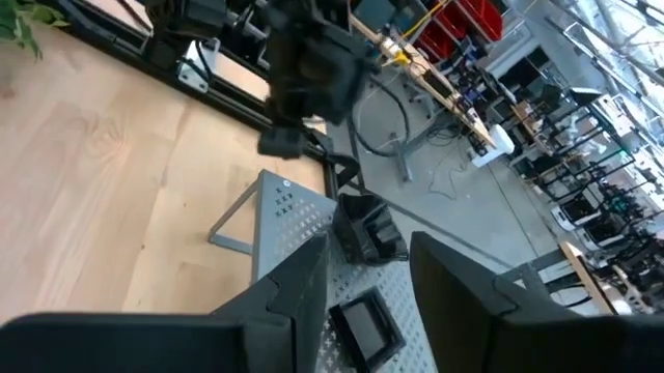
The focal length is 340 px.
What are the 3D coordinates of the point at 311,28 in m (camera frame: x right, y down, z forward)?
(-0.022, -0.170, 0.353)

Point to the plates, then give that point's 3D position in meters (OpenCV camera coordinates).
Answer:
[368, 321], at (0.035, 0.128, 0.323)

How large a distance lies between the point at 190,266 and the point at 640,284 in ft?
9.332

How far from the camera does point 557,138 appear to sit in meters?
4.889

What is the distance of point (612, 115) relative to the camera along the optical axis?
460.7 centimetres

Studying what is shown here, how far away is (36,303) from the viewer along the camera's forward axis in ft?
0.991

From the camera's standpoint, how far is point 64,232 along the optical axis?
1.139ft

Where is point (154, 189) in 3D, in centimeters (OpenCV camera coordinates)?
(-23.7, 0.0, 44.3)

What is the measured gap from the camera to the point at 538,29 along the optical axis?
4.735 metres

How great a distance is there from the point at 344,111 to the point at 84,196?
31.2 cm

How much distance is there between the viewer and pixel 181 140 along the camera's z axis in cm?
51.9

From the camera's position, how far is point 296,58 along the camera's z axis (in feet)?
1.191

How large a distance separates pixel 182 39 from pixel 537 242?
16.747 ft

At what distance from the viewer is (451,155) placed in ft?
14.122

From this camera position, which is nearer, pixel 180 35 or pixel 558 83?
pixel 180 35

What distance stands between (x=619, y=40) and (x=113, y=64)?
5.911 m

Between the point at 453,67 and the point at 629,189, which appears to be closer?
the point at 453,67
